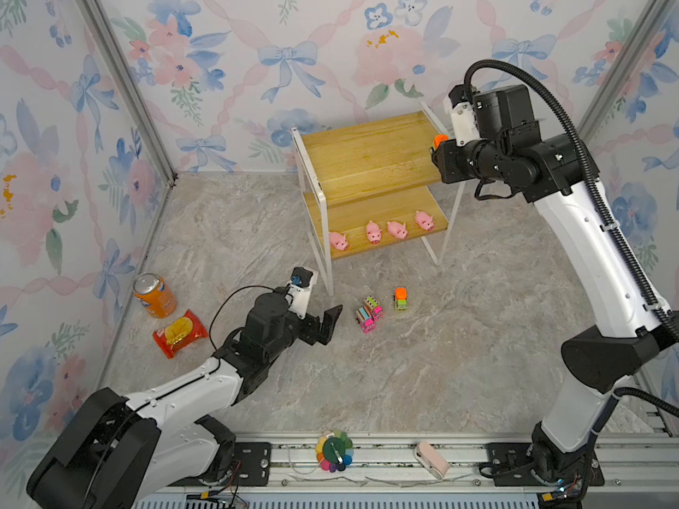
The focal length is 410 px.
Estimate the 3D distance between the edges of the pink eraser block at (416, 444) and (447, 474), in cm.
7.5
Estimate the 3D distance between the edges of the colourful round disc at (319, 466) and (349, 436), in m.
0.074
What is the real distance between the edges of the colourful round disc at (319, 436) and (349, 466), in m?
0.074
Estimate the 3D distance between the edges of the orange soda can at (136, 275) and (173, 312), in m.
0.116
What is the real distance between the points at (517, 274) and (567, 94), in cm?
48.3
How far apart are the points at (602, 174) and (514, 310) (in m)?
0.448
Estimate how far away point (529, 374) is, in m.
0.864
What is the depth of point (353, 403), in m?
0.830
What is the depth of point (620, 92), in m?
0.995
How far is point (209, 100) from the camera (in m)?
1.065
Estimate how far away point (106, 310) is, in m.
0.945
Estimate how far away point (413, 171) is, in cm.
77.5
